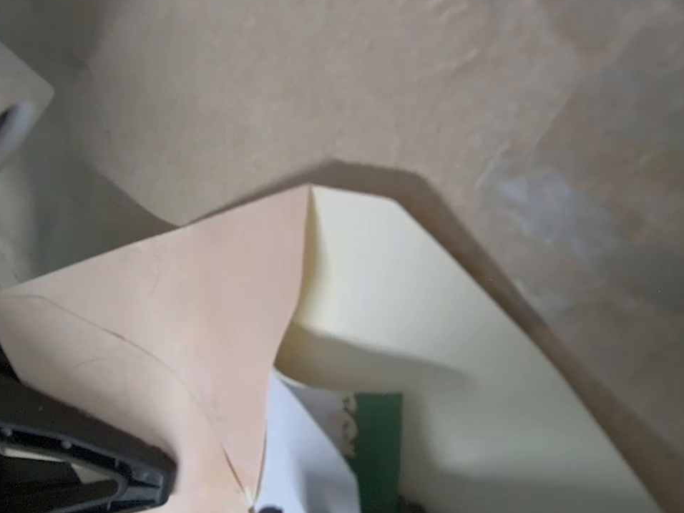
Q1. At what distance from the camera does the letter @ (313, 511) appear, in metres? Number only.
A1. 0.096

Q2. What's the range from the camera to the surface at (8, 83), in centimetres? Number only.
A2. 10.8

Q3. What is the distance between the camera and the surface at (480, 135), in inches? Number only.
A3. 2.9

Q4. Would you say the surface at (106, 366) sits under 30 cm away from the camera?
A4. Yes.

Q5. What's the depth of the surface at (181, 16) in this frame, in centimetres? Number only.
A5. 11.1

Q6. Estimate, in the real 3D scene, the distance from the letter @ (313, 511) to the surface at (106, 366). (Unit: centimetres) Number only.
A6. 8.0

